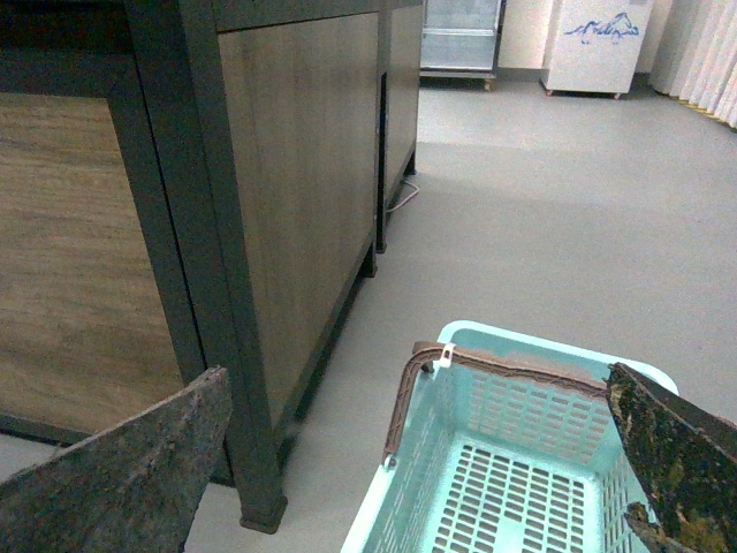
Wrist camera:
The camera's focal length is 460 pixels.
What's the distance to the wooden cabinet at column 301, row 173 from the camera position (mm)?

About 535 mm.

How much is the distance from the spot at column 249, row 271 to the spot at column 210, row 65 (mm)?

Roughly 180 mm.

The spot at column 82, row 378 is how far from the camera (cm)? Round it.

Roughly 52 cm.

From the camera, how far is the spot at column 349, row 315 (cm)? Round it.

The spot at column 349, row 315 sits about 94 cm away.

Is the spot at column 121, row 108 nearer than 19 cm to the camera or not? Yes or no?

No.

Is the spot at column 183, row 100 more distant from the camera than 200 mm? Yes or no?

Yes.

